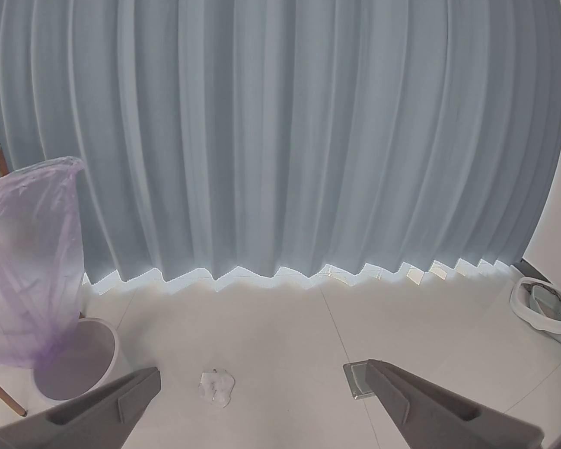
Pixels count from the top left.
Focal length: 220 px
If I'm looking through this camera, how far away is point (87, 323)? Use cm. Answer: 39.1 centimetres
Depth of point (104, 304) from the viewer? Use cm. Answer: 72.5 centimetres
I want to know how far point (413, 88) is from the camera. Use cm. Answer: 65.4 centimetres
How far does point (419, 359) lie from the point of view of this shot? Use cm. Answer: 58.3 centimetres
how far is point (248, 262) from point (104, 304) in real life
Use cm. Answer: 64.8 centimetres
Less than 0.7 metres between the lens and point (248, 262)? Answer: nope
